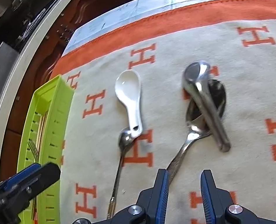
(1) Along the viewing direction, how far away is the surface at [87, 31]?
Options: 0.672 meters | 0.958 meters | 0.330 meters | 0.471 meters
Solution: 0.471 meters
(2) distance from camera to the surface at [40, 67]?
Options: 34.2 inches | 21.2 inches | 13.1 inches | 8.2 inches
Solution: 21.2 inches
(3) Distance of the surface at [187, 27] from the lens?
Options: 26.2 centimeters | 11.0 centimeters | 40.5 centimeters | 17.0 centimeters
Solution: 26.2 centimeters
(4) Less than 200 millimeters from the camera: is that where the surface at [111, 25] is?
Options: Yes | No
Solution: No
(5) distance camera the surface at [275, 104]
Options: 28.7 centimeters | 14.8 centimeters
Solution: 14.8 centimeters
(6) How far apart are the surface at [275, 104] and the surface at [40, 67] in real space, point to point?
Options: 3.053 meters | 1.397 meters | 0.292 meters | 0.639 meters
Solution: 0.639 meters
